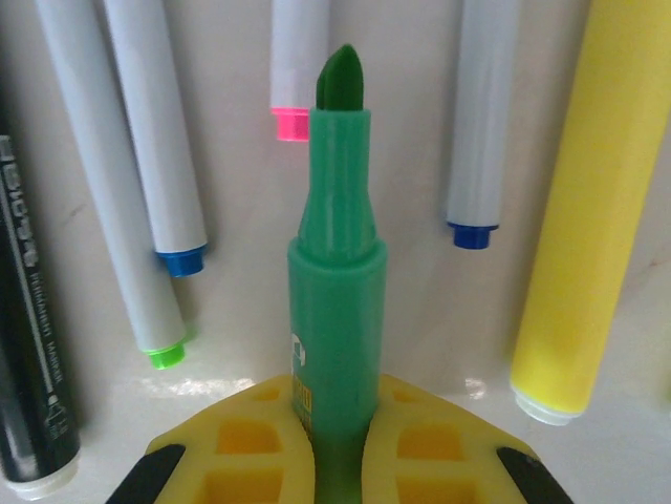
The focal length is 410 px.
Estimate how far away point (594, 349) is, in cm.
7.8
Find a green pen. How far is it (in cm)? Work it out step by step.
Position in the image: (337, 252)
Endpoints: (289, 274), (385, 274)
Apparent size = 385 - 289 = 96 px
Real size ~ 1.4 cm
Distance from the camera = focal length * real size / apparent size = 410 * 1.4 / 96 = 6.0 cm
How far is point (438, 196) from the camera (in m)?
0.082
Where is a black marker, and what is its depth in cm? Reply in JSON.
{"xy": [38, 429], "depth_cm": 9.0}
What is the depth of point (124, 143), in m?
0.076
